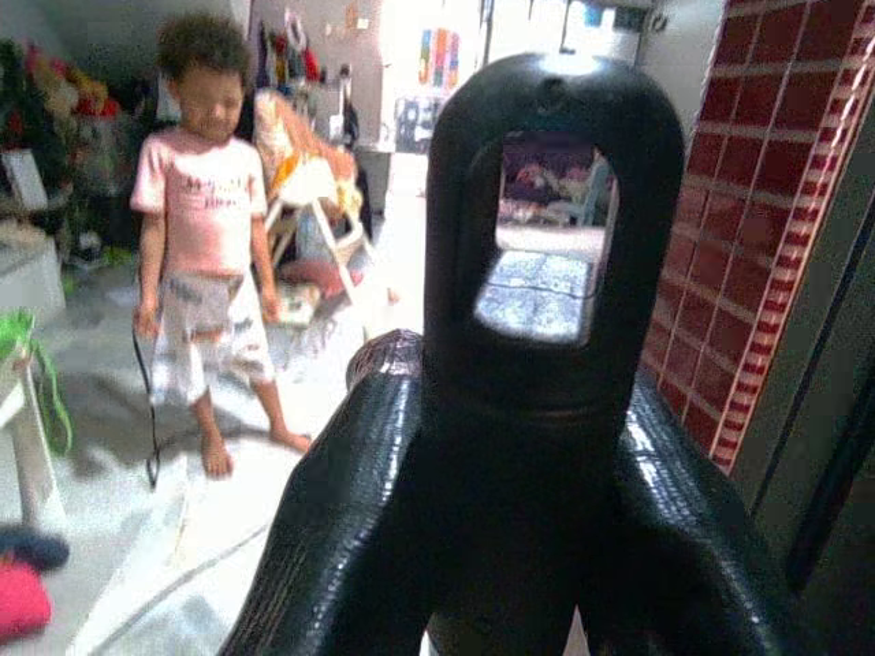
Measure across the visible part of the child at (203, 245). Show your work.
Actual size ~ 29.6 cm
Edges: (141, 255), (266, 236)
Size in pixels = sqrt((266 - 141)**2 + (255 - 236)**2) = 126 px
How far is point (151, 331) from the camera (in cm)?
118.8
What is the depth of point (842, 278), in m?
0.446
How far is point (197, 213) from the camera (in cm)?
116.9
